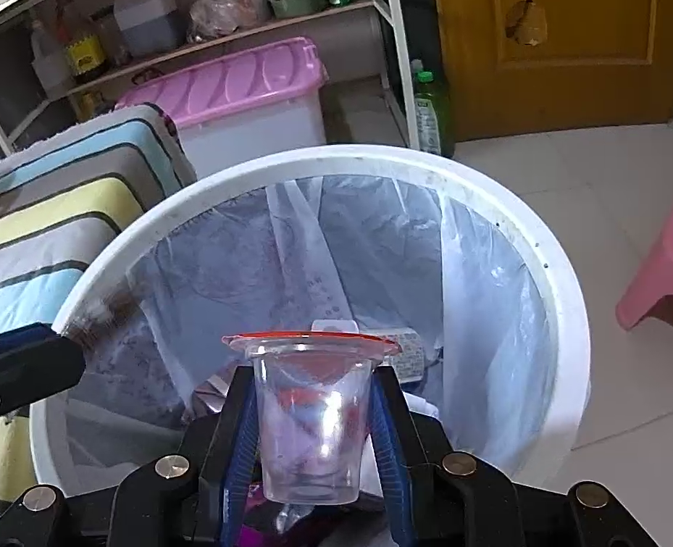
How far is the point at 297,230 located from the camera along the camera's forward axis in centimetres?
27.9

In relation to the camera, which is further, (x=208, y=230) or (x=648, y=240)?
(x=648, y=240)

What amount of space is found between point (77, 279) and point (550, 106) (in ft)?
3.940

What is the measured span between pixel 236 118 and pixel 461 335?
0.746 metres

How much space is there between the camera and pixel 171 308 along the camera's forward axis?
0.260 metres

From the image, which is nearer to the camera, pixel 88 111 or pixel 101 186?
pixel 101 186

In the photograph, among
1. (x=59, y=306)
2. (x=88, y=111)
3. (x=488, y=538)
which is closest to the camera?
(x=488, y=538)

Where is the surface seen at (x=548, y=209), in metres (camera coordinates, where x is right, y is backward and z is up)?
(0.480, -0.918, 0.142)

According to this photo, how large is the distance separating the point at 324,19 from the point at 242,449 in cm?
126.0

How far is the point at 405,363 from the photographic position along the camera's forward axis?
292 millimetres

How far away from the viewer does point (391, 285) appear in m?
0.297

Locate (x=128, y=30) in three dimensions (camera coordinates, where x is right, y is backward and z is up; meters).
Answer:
(-0.550, -0.975, 0.656)

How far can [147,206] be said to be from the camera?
344mm

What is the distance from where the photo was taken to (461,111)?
107.2cm

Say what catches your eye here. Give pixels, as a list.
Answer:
- clear plastic cup (311, 422)

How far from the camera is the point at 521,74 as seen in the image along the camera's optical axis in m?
0.997

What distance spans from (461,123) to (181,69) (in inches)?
30.78

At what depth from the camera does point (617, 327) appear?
68.0cm
